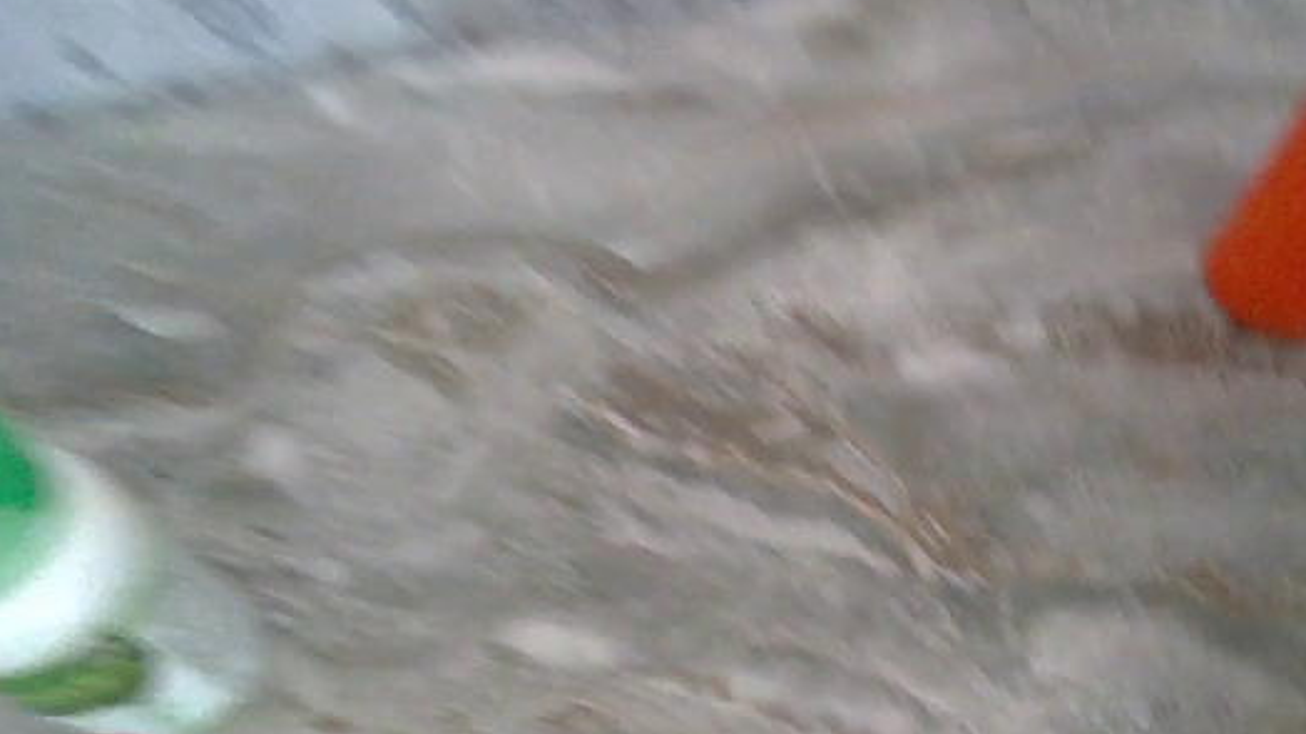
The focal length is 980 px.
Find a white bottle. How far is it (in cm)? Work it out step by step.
Position in the image: (90, 620)
Edges: (25, 704), (129, 497)
Size in pixels = √((129 - 25)² + (704 - 497)²) = 232 px
Real size ≈ 4.9 cm
Depth = focal length × real size / size in pixels = 980 × 4.9 / 232 = 20.7 cm
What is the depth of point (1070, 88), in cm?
39.9
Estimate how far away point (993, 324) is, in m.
0.34
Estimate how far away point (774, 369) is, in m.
0.33
